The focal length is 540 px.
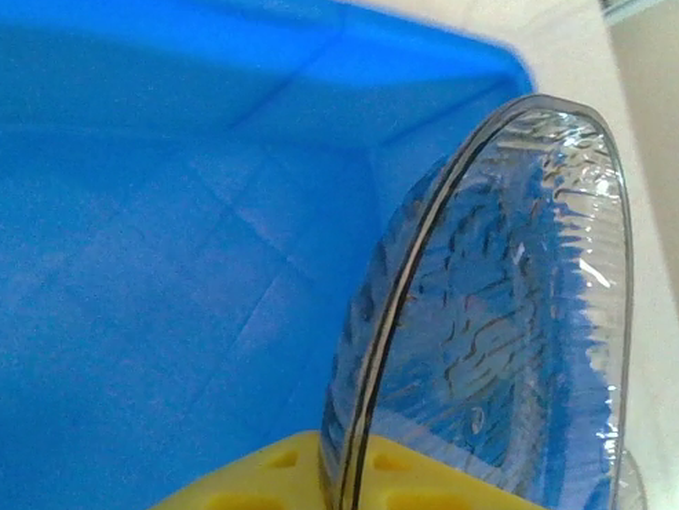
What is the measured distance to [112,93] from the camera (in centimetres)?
18.5

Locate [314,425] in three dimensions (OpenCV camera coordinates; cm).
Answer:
(-1.1, 7.7, 24.4)

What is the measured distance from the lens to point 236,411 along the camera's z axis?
22.3 cm

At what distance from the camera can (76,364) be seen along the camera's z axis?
189 mm

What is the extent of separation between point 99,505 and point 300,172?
16.3 centimetres

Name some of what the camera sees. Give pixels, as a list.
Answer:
- plate [499, 305]

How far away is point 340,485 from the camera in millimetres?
66

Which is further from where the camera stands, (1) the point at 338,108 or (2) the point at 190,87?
(1) the point at 338,108

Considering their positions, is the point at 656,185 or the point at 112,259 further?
the point at 656,185

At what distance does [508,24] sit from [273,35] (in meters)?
0.315

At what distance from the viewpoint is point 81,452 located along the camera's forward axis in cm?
18.5

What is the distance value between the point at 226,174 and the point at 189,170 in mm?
17

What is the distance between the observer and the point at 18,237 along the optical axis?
184mm

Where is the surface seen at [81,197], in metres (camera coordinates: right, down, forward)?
(-0.095, -0.021, 0.199)

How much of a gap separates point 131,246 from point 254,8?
10.3cm

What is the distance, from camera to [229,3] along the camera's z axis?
148 millimetres

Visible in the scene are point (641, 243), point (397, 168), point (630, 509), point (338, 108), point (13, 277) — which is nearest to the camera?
point (13, 277)

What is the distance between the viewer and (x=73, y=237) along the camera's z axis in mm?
195
